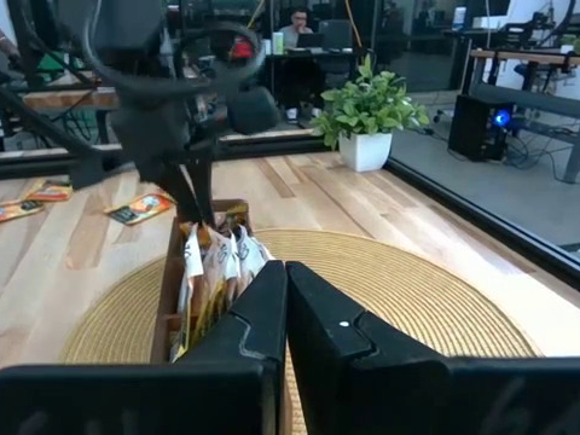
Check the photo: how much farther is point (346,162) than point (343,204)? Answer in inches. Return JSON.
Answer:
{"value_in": 6.1}
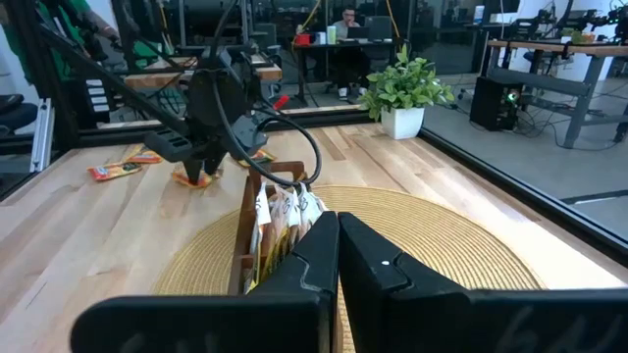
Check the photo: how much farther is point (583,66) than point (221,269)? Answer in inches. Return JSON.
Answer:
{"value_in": 93.5}
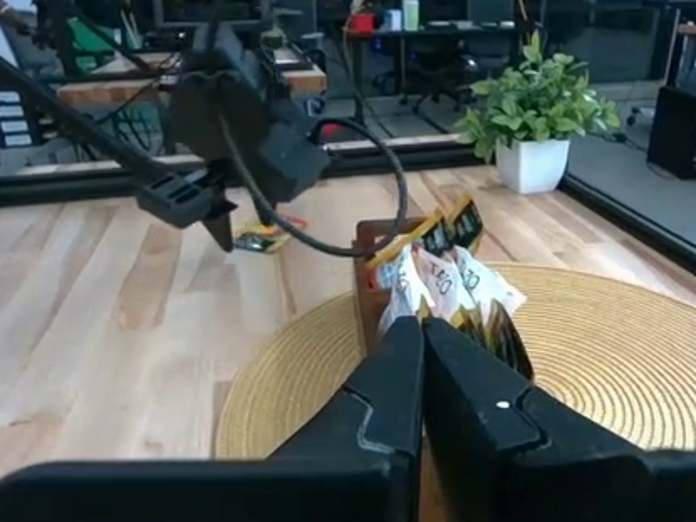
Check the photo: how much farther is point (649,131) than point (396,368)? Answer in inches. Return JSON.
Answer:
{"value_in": 136.5}
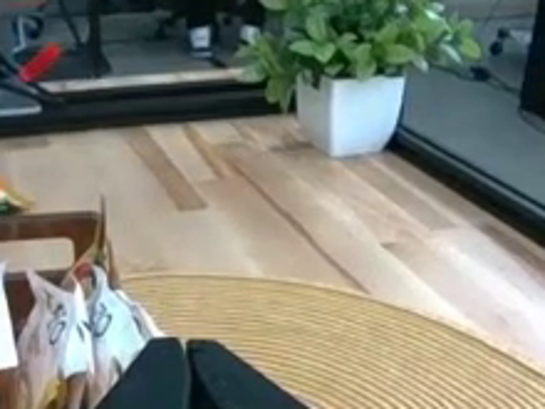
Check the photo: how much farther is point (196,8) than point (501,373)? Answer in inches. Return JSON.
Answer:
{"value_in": 126.6}
